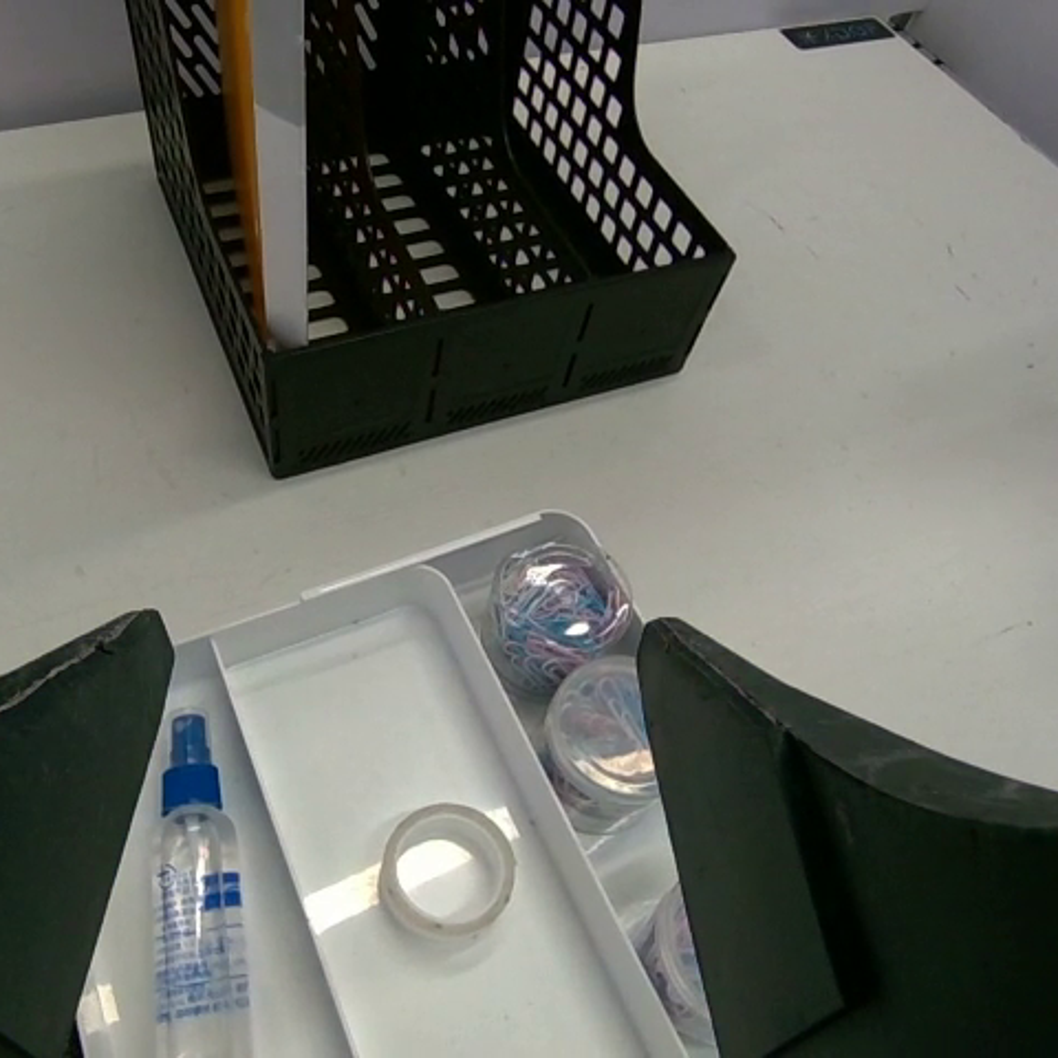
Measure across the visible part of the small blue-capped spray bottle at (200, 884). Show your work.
Actual size ≈ 3.0 cm
Opposite edges: (155, 887), (239, 883)
Size in pixels = √((239 − 155)² + (887 − 883)²) = 84 px
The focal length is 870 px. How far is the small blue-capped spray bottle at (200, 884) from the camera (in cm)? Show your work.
Distance = focal length × actual size ÷ size in pixels = 870 × 3.0 ÷ 84 = 31.1 cm
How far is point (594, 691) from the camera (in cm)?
34.6
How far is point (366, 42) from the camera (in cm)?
55.0
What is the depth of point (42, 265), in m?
0.513
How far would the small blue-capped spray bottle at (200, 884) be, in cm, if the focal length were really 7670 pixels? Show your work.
Distance = focal length × actual size ÷ size in pixels = 7670 × 3.0 ÷ 84 = 273.9 cm
